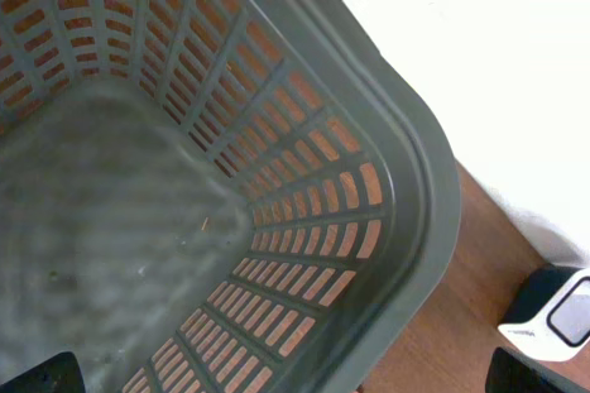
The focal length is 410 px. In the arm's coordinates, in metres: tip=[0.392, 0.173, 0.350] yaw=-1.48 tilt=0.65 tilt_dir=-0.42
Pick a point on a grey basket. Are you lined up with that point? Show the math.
Grey basket: pixel (234, 156)
Going straight down, the gripper lands at: (168, 292)
Error right in the image ≈ 0.048 m
Error up in the image ≈ 0.127 m
Image right, in the arm's axes = (cos(yaw), sin(yaw)) = (cos(-1.48), sin(-1.48)) = (0.091, -0.996)
Image up, in the arm's axes = (-sin(yaw), cos(yaw)) = (0.996, 0.091)
Move = error right × image right + error up × image up = 0.048 × (0.091, -0.996) + 0.127 × (0.996, 0.091) = (0.131, -0.036) m
Goal = tip + move = (0.392, 0.173) + (0.131, -0.036) = (0.523, 0.137) m
Length of the move = √(0.131² + (-0.036)²) = 0.136 m
Lined up (within 0.02 m)? 0.136 ≥ 0.02, so no
